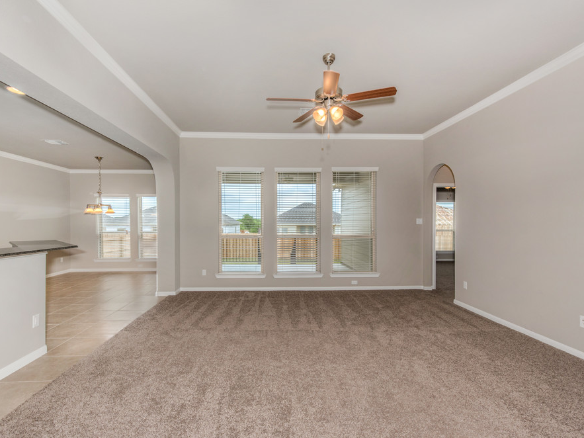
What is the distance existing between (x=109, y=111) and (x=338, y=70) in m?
2.46

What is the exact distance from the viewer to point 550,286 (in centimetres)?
299

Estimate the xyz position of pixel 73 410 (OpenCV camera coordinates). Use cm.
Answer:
(-162, 141, 196)

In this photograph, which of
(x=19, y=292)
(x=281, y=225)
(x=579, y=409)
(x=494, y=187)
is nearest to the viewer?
(x=579, y=409)

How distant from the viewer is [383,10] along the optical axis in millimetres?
2128

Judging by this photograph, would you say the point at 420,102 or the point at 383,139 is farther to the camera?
the point at 383,139

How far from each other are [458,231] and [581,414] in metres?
2.79

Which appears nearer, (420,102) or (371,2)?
(371,2)

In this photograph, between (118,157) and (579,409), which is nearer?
(579,409)

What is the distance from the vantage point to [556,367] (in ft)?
8.34

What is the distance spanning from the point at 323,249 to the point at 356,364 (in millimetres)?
2767

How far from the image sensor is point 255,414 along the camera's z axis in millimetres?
1938

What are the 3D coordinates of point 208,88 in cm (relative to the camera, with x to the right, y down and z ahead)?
(-103, -162, 332)

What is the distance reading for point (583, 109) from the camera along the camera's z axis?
8.76 ft

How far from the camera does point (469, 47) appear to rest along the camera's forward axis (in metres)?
2.60

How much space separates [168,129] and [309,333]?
389 cm

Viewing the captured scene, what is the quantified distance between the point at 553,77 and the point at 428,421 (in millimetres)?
3585

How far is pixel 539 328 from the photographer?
3.11 metres

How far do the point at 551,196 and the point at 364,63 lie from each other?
98.0 inches

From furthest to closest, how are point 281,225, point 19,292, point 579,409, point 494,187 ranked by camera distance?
point 281,225 > point 494,187 > point 19,292 > point 579,409

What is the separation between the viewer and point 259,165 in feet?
17.0

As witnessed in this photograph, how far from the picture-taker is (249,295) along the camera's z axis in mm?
4884

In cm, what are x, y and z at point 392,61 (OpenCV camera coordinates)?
(104, -163, 280)
